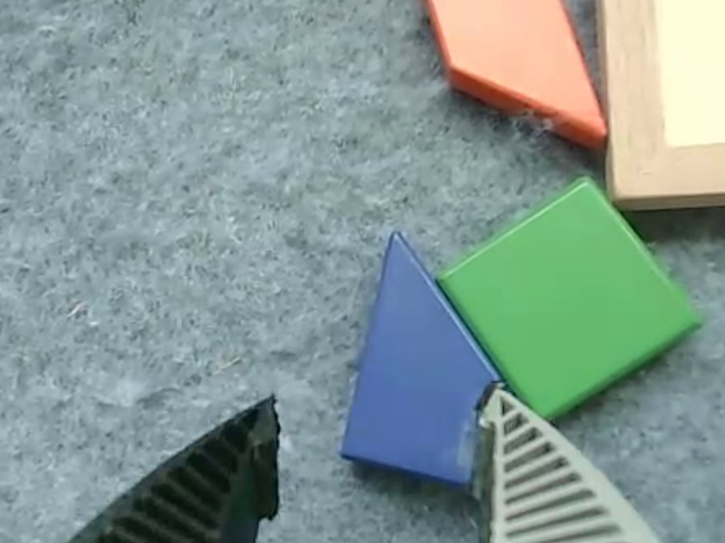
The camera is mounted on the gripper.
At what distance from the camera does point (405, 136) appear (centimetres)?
About 16.4cm.

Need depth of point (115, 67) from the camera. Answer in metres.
About 0.182m.

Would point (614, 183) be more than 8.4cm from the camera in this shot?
Yes.

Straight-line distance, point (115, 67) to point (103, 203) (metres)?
About 0.035m.

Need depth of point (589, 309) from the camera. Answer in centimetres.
About 13.9cm.

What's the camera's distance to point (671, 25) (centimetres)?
About 15.4cm.

